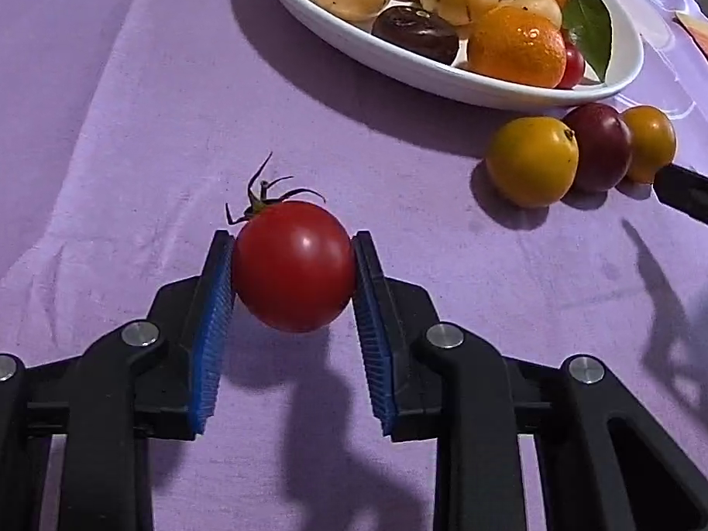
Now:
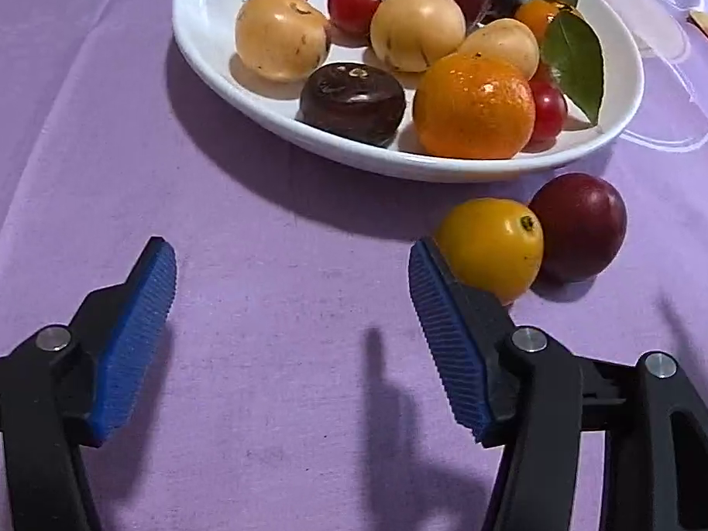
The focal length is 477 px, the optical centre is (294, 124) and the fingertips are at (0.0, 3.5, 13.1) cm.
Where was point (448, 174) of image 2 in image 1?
[501, 98]
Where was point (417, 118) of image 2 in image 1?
[471, 55]
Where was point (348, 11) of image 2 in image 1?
out of view
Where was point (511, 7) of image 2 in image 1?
out of view
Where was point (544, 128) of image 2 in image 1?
[568, 75]
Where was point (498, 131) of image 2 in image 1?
[542, 66]
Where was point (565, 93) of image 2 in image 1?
[581, 52]
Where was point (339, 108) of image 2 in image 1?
[411, 39]
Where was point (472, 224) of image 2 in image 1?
[526, 133]
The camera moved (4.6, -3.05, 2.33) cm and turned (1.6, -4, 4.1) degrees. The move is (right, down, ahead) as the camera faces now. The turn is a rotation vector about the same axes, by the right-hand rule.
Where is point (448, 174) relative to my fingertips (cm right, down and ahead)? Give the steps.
In image 1: (501, 98)
Lens distortion: too large to triangulate
Depth by eye ≈ 15.0 cm
Right of the camera ≈ 5.0 cm
Down from the camera ≈ 1.6 cm
From the fingertips = (right, down, depth) - fingertips = (5.0, 1.6, 15.0) - (0.0, 3.5, 13.1) = (5.0, -1.9, 1.9) cm
Between the fingers? no
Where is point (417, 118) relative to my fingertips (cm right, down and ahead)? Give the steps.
In image 1: (471, 55)
Lens distortion: too large to triangulate
Depth by eye ≈ 17.4 cm
Right of the camera = (x - centre x) * depth / focal length = (417 - 294) * 17.4 / 477 = 4.5 cm
Down from the camera = (y - centre y) * depth / focal length = (118 - 124) * 17.4 / 477 = -0.2 cm
From the fingertips = (right, down, depth) - fingertips = (4.5, -0.2, 17.4) - (0.0, 3.5, 13.1) = (4.5, -3.7, 4.3) cm
Between the fingers? no
